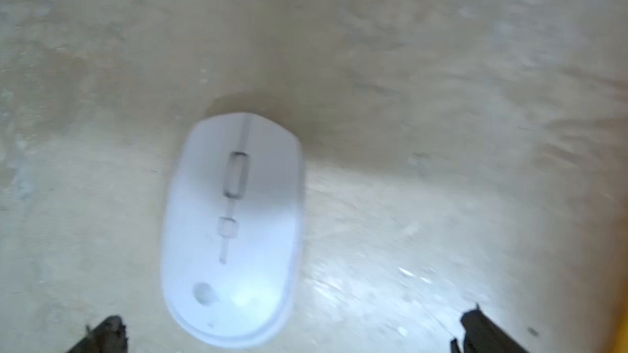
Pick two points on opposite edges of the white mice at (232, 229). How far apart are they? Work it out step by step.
Physical size ≈ 5.8 cm
Opposite edges: (164, 226), (301, 233)
Size in pixels = √((301 - 164)² + (233 - 226)²) = 137 px
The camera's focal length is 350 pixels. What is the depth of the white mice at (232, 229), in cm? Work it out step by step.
Depth = focal length × physical size / size in pixels = 350 × 5.8 / 137 = 14.8 cm
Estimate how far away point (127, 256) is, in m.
0.17
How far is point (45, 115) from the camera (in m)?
0.17
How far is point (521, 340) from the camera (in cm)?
15.9
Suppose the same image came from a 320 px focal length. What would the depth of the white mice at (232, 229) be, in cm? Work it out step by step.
Depth = focal length × physical size / size in pixels = 320 × 5.8 / 137 = 13.5 cm
